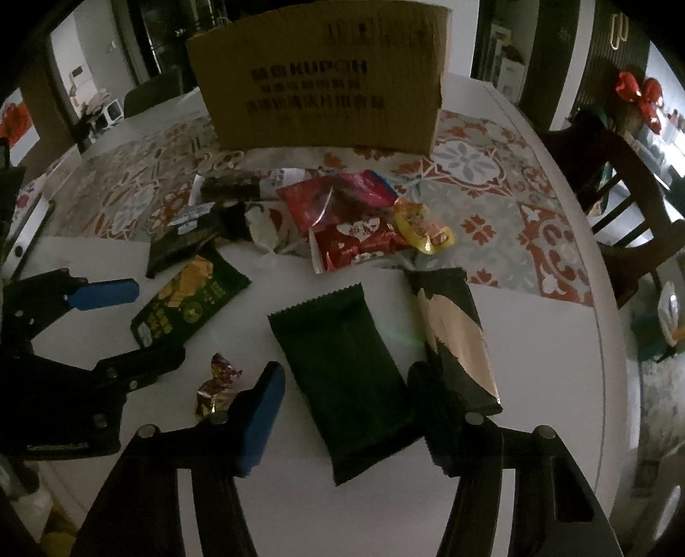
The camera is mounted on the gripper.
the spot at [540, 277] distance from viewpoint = 15.2 centimeters
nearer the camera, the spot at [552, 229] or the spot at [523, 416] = The spot at [523, 416]
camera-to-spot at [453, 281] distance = 14.3 centimeters
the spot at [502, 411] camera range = 11.5 centimeters
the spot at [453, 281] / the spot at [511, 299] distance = 4.6 centimeters
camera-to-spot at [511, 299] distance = 14.6 centimeters
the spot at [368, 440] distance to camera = 10.6 centimeters
